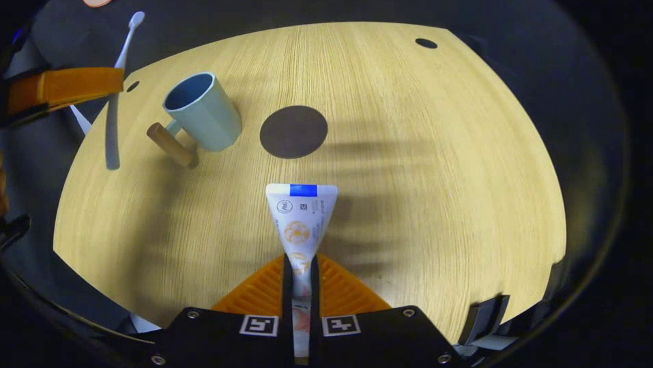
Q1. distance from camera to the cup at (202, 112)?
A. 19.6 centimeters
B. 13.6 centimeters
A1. A

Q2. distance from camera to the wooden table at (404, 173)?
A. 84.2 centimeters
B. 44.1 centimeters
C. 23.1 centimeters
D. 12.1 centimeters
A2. C

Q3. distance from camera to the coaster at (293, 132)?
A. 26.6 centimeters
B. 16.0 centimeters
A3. A

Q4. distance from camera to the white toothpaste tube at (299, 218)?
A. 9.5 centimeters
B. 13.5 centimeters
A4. B

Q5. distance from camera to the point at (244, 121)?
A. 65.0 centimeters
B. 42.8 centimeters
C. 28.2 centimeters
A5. C

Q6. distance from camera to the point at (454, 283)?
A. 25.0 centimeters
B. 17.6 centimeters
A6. B

